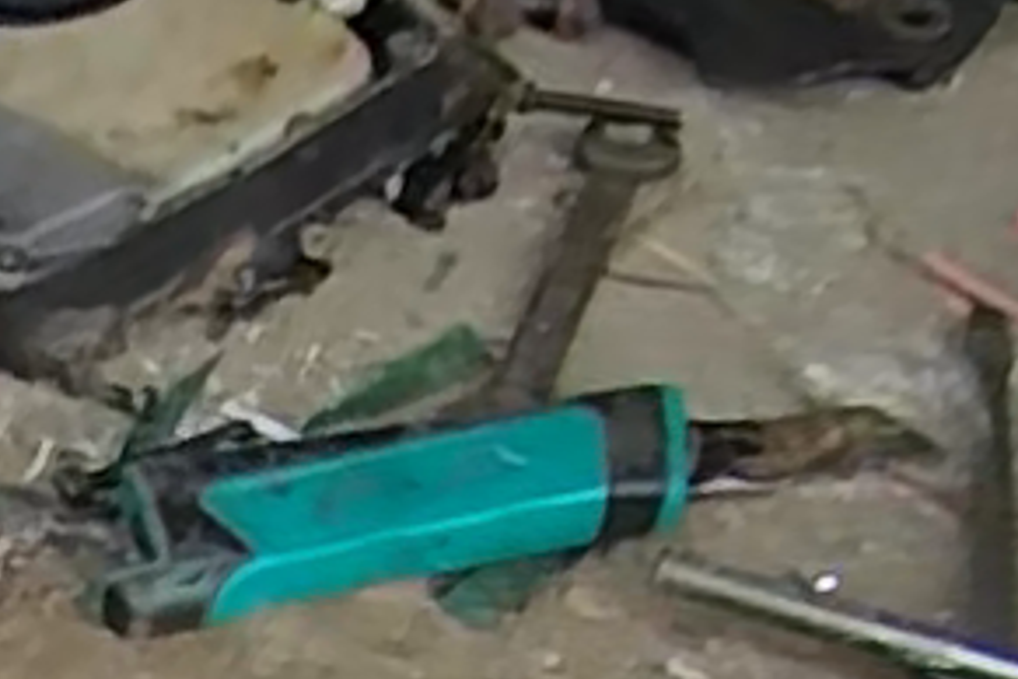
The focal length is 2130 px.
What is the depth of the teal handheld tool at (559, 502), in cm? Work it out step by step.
Edge pixels: (102, 588), (922, 433)
True size across the line of sight ≈ 17.2 cm
Apparent size = √((922 − 102)² + (588 − 433)²) = 835 px
Distance from the camera = focal length × true size ÷ apparent size = 2130 × 17.2 ÷ 835 = 43.9 cm
